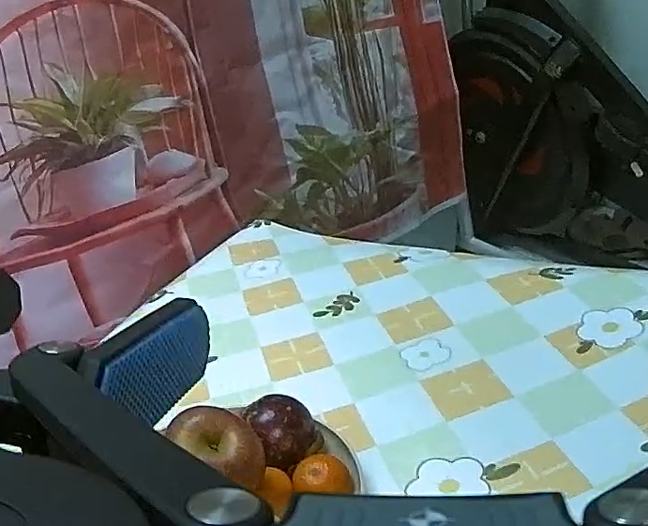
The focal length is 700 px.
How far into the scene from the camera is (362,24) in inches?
47.33

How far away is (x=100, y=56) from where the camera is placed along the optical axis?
99.0cm

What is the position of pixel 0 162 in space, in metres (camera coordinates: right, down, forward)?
(-0.488, -0.129, 0.960)

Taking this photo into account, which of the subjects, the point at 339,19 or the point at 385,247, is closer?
the point at 385,247

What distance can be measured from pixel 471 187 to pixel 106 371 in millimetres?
1515

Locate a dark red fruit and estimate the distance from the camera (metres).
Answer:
(280, 424), 0.462 metres

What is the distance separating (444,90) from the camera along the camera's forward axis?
52.54 inches

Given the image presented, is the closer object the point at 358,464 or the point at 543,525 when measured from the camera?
the point at 543,525

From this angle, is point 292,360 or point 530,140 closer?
point 292,360

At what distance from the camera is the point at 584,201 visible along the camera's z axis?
1.352 meters

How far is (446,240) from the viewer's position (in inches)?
58.33

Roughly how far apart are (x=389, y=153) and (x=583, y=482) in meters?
0.968

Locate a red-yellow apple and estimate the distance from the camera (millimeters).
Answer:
(218, 443), 404 millimeters

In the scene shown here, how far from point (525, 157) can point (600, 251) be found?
28.8 cm

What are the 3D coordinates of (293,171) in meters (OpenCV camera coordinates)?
(-0.056, -0.162, 1.235)

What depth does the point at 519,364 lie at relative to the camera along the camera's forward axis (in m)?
0.539

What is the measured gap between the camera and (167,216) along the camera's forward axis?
113.8 centimetres

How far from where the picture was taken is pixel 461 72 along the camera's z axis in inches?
56.40

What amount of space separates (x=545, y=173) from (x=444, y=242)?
0.260 metres
